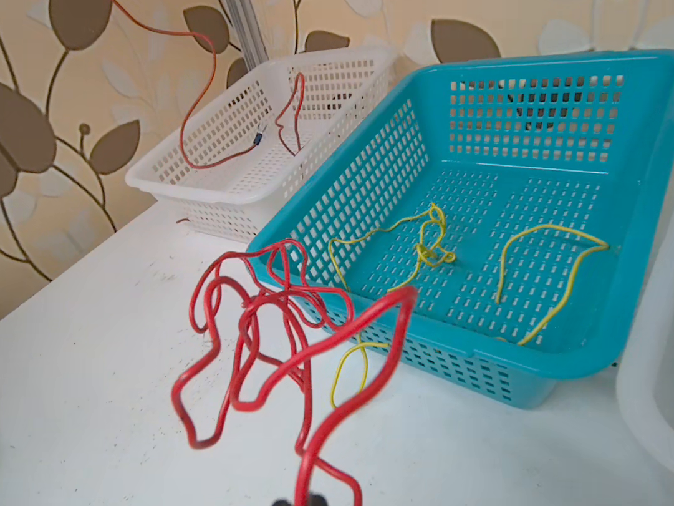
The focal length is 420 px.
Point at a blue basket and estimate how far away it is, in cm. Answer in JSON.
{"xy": [534, 141], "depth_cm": 45.9}
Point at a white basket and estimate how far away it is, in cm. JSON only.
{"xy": [234, 195], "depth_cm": 43.3}
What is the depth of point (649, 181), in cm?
26.9
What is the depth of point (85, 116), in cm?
67.7
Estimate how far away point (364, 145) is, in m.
0.442
